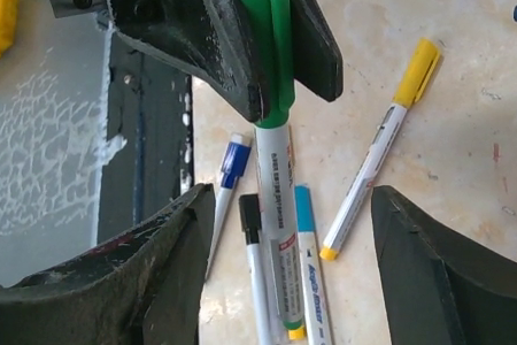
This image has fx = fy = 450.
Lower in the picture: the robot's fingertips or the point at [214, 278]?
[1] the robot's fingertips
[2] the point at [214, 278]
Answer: 2
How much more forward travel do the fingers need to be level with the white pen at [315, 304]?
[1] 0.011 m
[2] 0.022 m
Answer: 1
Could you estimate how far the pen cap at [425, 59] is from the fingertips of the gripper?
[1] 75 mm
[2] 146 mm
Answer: 2
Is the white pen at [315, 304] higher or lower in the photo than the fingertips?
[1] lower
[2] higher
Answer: 1
